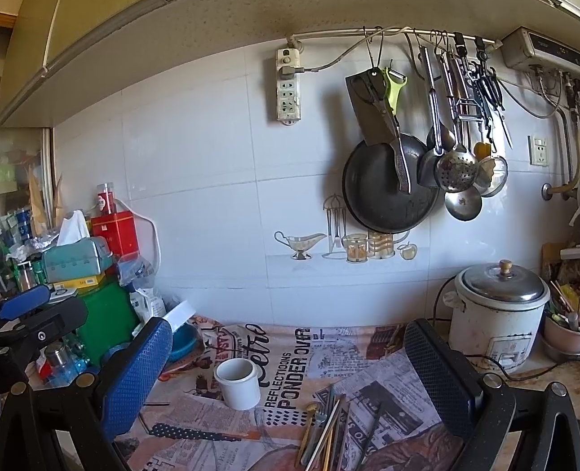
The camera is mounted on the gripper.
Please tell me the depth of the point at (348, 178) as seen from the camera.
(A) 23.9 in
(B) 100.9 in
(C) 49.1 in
A
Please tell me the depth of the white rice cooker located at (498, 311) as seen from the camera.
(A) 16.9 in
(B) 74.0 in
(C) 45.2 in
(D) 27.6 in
A
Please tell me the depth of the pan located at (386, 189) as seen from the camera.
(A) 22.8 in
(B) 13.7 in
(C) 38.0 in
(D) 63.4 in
A
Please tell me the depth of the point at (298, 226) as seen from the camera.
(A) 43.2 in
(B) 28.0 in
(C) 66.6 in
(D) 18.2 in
B
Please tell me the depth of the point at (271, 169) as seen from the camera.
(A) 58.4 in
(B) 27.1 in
B
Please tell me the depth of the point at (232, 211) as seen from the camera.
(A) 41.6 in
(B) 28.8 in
B
